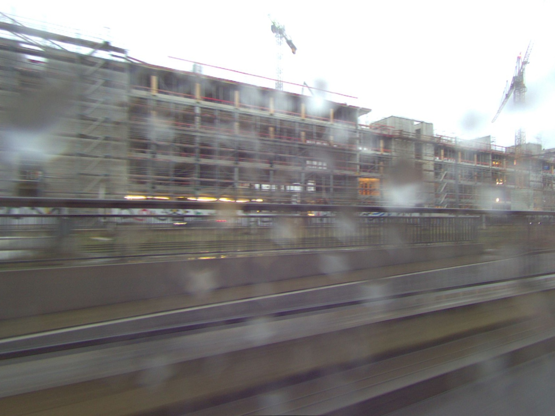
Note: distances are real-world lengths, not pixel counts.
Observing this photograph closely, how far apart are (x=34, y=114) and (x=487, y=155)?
82124 millimetres

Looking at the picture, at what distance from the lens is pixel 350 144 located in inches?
2316

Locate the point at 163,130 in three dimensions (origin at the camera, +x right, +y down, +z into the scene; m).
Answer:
(-14.58, -9.57, 44.62)

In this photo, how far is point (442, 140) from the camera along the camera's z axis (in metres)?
67.3

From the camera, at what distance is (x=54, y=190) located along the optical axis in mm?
38519

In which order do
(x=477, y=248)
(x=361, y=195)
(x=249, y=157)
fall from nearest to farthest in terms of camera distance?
(x=477, y=248) < (x=249, y=157) < (x=361, y=195)

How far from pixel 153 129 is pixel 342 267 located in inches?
1533

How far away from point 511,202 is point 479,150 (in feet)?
41.9

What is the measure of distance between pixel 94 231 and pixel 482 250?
2420cm

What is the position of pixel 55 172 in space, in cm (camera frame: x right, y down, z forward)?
(-2422, -379, 3856)

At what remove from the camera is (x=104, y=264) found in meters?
7.22

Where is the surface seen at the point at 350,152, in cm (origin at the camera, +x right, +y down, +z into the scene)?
(1270, -926, 5906)

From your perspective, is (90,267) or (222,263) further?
(222,263)

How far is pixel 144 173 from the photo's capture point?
135 feet

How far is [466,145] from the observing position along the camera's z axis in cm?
7054

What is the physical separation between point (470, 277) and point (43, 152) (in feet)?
144

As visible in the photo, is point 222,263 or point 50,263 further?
point 222,263

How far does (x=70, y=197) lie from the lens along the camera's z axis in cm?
3915

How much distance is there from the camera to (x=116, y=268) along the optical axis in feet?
24.0

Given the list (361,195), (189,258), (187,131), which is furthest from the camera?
(361,195)

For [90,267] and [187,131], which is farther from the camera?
[187,131]

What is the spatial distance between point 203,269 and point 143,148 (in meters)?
46.7

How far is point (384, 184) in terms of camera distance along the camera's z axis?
6242 cm
